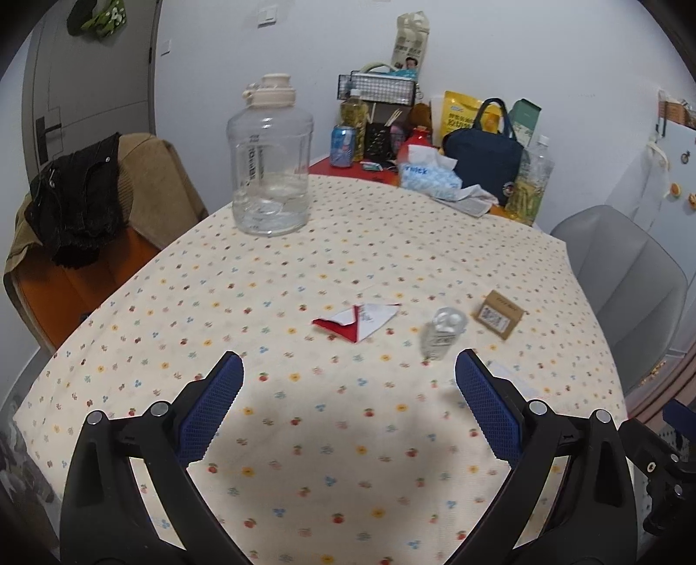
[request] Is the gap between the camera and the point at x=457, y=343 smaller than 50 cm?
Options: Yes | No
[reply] Yes
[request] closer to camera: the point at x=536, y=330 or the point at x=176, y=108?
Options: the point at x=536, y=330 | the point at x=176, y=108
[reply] the point at x=536, y=330
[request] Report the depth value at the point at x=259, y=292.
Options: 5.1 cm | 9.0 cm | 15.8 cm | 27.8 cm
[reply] 27.8 cm
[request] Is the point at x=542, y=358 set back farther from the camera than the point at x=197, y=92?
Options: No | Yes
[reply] No
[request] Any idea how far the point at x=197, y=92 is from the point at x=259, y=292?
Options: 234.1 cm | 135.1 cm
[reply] 135.1 cm
